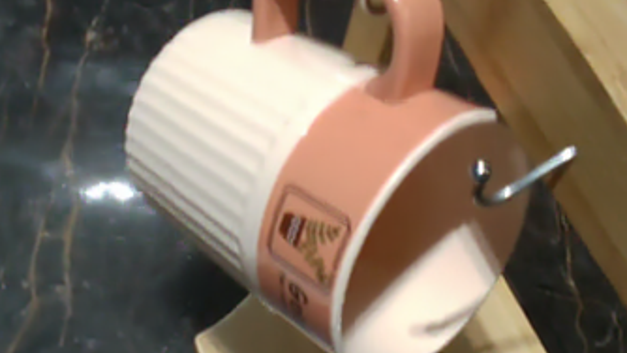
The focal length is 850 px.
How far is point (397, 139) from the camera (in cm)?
21.7
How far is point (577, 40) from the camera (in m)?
0.191
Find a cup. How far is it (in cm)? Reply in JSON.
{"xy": [303, 153], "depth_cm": 22.9}
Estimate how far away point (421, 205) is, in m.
0.285
